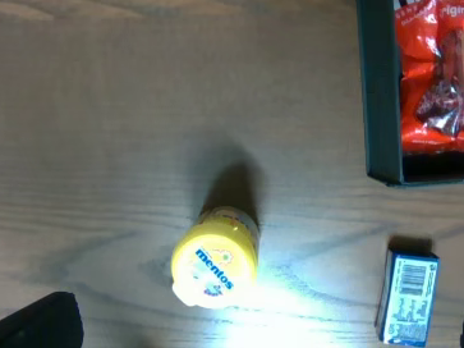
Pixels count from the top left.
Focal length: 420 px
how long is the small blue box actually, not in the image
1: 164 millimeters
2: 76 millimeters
2
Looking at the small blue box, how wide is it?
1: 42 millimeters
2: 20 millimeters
1
